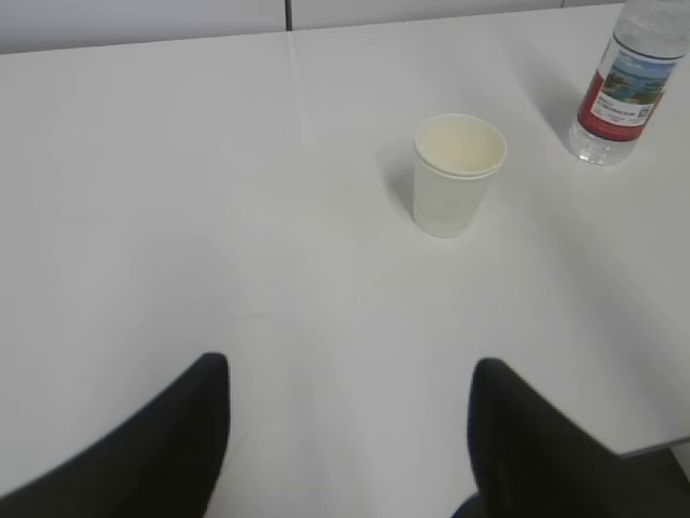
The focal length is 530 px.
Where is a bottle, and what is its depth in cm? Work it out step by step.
Position in the image: (625, 92)
Edge pixels: (598, 64), (663, 92)
Span in pixels = sqrt((663 - 598)**2 + (92 - 64)**2) = 71 px
True span ~ 5.7 cm
Depth = focal length * true span / span in pixels = 530 * 5.7 / 71 = 42.5 cm
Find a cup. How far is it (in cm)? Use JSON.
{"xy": [458, 173], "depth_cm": 38.7}
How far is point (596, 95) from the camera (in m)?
0.474
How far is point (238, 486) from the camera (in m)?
0.327
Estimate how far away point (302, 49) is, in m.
0.664
